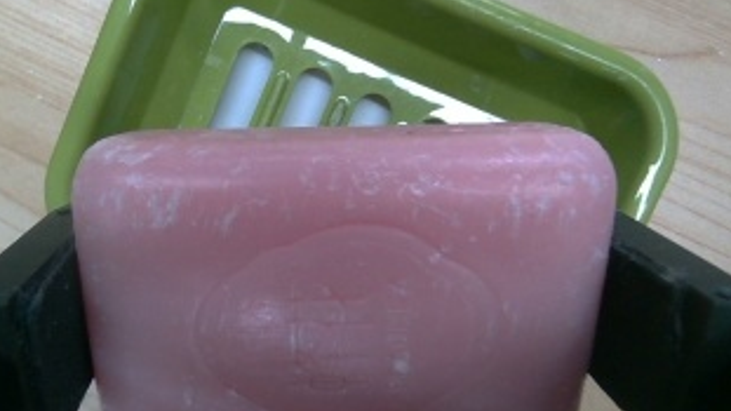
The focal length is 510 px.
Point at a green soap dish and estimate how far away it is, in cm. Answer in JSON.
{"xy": [158, 66], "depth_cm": 12.7}
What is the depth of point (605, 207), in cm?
6.8
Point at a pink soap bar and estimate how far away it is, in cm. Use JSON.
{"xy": [346, 287], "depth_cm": 6.8}
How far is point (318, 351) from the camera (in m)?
0.07
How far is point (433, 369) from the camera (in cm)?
7.2
